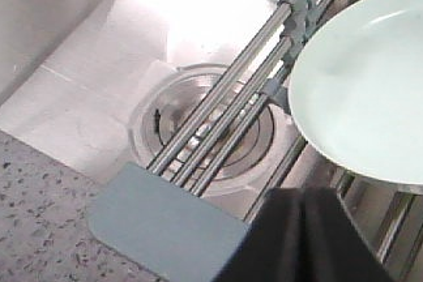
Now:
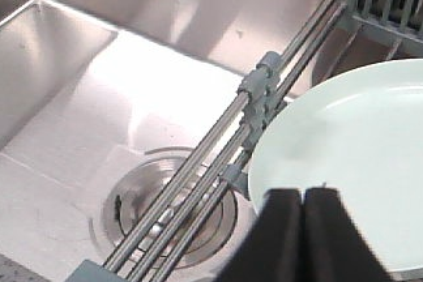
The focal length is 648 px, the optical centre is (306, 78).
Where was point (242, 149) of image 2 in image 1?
[282, 63]
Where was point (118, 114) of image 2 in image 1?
[155, 29]
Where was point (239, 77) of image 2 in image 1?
out of view
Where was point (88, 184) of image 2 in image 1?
[127, 98]
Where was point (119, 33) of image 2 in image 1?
out of view
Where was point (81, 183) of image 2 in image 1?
[120, 97]
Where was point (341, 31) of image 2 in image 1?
out of view
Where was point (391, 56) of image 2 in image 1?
out of view
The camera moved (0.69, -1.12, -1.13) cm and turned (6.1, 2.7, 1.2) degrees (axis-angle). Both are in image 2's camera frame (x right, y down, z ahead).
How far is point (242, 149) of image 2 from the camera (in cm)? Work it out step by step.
Match in image 1: (282, 63)
Lens distortion: small
With the camera's turn undone = (282, 63) rotated by (-6.1, -2.7, -1.2) degrees = (252, 133)
Disparity in y = 133 − 149 = -16 px
Pixels from centre = 133 − 78 = 55 px
Depth = (focal length × move down − pixels from centre × move ahead) ÷ disparity = (648 × (-1.12) − 55 × (-1.13)) ÷ (-16) = (-725.76 − (-62.15)) ÷ (-16) = -663.61 ÷ (-16) = 41.5 cm
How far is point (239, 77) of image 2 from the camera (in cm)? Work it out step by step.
Match in image 1: out of view, so can't triangulate
Depth by eye ≈ 65.8 cm
